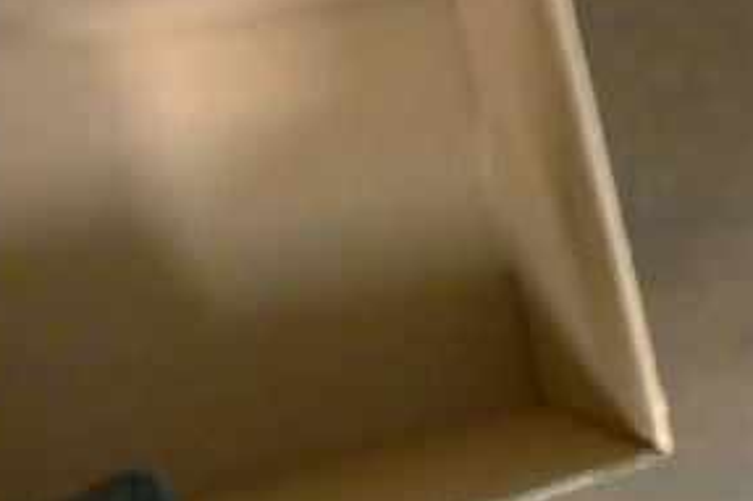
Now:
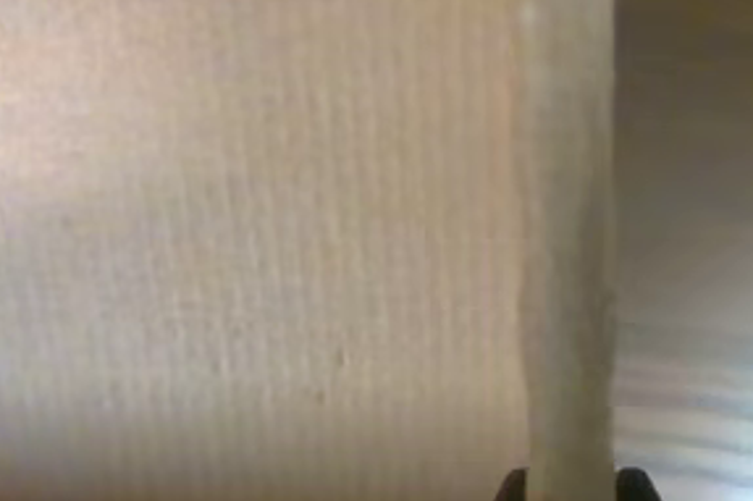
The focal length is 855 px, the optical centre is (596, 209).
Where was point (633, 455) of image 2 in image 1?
out of view
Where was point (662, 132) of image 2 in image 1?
out of view
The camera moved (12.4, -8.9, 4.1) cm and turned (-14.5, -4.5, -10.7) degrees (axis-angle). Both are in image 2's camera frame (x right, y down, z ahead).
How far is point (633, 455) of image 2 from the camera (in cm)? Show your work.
In image 1: out of view, so can't triangulate
Depth ≈ 25.5 cm
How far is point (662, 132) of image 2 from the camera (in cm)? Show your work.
In image 1: out of view, so can't triangulate
Depth ≈ 24.0 cm
